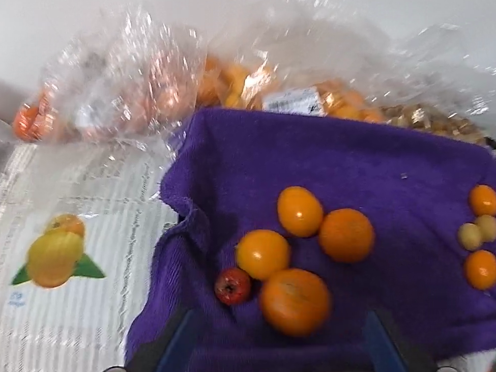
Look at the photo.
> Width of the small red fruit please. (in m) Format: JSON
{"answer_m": 0.024}
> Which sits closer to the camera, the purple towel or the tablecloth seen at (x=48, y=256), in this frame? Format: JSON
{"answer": "tablecloth"}
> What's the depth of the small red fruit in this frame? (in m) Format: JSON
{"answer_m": 0.190}
